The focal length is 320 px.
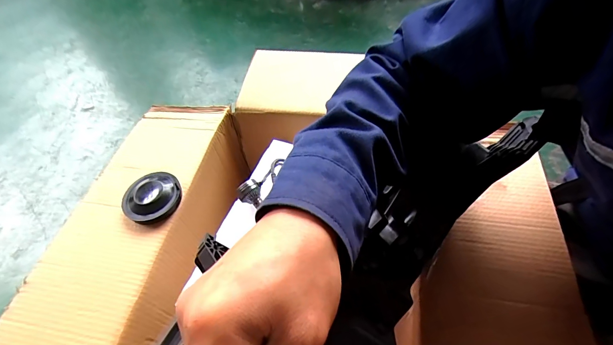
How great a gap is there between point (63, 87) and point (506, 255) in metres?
1.410

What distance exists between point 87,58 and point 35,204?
64.3 cm

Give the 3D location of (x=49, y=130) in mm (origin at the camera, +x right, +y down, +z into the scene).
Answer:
(-826, -133, 1015)

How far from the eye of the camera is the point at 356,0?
4.301ft

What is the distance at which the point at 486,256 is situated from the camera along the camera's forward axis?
37.1 cm

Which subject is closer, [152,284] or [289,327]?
[289,327]

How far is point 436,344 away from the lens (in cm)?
33.4

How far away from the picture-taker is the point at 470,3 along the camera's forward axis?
0.241 meters

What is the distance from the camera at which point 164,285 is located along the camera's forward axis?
43.4 cm

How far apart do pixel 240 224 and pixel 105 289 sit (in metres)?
0.179

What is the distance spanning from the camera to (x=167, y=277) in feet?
1.436

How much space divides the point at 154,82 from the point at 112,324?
3.147 feet

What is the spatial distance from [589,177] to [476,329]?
19.4 cm

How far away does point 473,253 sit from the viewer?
0.374m

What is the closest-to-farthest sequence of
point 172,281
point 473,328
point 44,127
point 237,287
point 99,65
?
point 237,287
point 473,328
point 172,281
point 44,127
point 99,65

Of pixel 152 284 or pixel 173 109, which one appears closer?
pixel 152 284

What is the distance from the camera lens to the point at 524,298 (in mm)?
340

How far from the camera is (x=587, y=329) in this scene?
12.32 inches

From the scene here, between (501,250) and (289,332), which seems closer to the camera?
(289,332)

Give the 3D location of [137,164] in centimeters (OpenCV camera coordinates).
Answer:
(-33.7, -1.6, 63.0)

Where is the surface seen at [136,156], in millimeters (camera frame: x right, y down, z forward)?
(-328, -31, 611)

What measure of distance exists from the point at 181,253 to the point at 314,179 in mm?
360

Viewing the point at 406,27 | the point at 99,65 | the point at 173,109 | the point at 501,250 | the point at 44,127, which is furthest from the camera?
the point at 99,65
